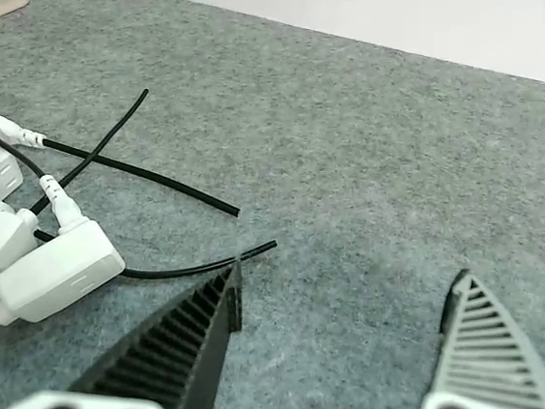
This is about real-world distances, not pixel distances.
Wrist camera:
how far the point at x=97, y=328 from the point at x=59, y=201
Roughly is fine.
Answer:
0.06 metres.
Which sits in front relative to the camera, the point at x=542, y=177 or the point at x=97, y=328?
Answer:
The point at x=97, y=328.
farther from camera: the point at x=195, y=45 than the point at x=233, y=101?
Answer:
Yes.
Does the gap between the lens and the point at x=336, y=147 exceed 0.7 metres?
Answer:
No.
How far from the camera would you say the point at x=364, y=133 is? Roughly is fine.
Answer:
0.32 metres.
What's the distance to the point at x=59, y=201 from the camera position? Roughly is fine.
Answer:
0.20 metres.
